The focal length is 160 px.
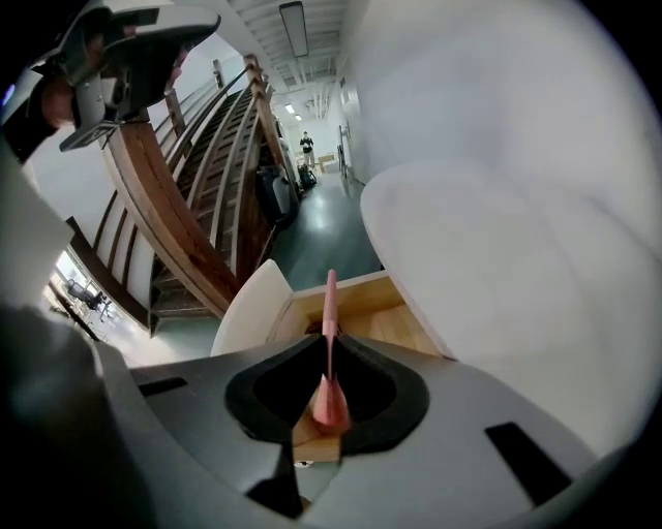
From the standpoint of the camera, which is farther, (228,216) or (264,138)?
(264,138)

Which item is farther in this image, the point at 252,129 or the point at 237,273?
the point at 252,129

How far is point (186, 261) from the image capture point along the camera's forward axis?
491mm

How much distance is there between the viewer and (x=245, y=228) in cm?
120.3

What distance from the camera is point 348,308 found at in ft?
0.95

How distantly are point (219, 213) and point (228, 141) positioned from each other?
146.4 centimetres

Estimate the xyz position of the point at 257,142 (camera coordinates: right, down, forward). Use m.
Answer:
(-0.928, -1.468, 1.544)

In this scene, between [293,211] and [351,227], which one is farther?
[293,211]

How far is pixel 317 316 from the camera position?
29.6 centimetres

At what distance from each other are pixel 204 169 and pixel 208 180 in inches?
39.57

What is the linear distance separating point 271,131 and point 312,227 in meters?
1.51

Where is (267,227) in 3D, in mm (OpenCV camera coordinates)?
(-729, -373, 1661)

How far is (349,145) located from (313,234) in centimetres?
230.6

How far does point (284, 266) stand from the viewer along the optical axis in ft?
4.97

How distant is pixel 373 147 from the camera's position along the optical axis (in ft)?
5.32

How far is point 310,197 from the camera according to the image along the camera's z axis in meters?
2.67

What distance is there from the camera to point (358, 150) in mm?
2286
